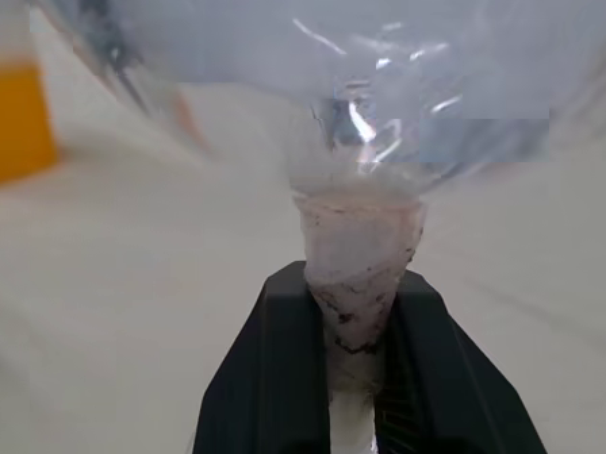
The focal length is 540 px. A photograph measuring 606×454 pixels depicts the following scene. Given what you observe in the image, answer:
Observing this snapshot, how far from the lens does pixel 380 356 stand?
77 millimetres

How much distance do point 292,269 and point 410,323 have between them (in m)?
0.020

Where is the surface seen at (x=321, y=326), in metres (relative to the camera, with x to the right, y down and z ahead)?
(0.002, 0.013, 0.072)

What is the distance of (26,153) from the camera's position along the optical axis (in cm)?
29.7

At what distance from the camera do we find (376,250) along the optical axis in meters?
0.069

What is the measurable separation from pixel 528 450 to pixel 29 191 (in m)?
0.290

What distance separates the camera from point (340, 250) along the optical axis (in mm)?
69

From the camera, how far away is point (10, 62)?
0.276 m

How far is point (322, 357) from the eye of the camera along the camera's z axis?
2.64 inches

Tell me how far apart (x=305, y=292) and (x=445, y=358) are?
0.069ft

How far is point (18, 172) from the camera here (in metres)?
0.297

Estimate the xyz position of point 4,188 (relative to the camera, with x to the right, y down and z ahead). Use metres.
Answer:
(-0.165, -0.021, 0.289)

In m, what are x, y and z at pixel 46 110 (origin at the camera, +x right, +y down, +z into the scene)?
(-0.146, -0.067, 0.298)

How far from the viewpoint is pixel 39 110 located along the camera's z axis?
295 mm

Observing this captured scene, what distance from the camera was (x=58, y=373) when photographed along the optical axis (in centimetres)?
18.0
